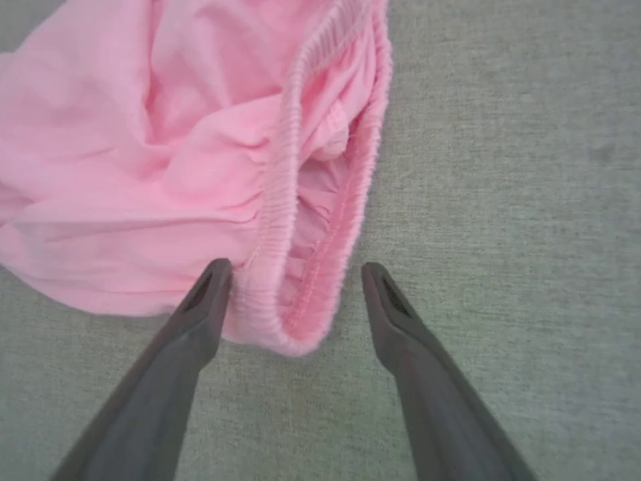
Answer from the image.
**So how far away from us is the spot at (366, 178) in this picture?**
12.2 cm

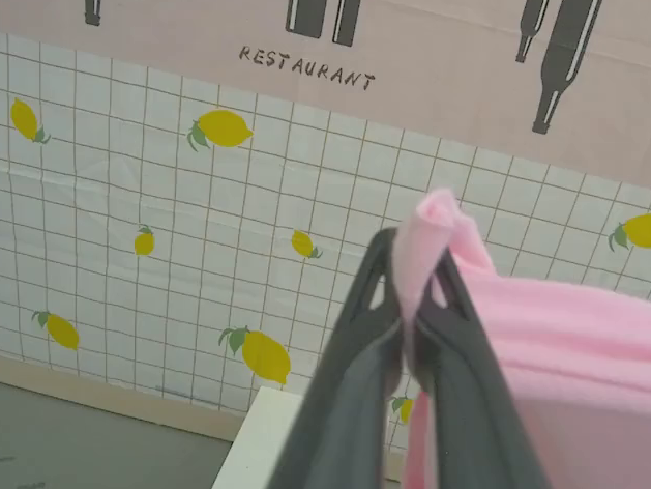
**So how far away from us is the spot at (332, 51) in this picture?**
61.2 cm

